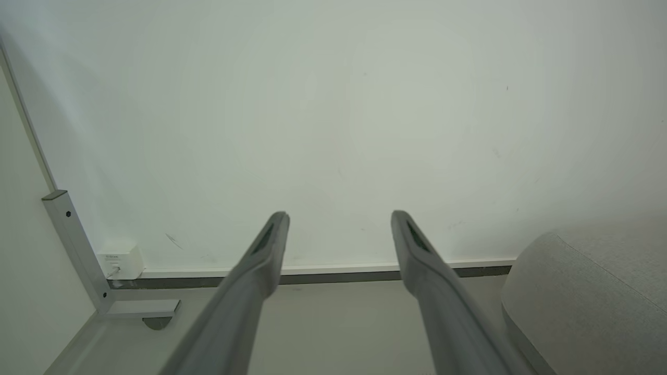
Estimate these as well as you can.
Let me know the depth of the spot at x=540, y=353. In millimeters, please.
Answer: 499 mm
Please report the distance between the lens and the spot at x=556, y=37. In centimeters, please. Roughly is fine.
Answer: 57 cm
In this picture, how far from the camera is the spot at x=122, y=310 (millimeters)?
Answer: 597 mm
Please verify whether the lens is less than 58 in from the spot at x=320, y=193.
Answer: Yep
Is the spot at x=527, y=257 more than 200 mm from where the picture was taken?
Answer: Yep
